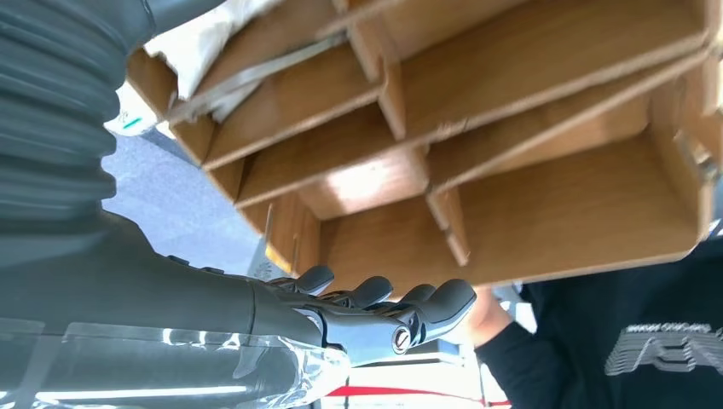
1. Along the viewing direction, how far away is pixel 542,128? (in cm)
13.5
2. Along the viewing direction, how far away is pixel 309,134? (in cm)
18.4
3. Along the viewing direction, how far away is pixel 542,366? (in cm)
62.9
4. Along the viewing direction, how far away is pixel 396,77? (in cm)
15.6
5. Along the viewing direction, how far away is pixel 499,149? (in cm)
14.4
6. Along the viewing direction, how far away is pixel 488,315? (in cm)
63.7
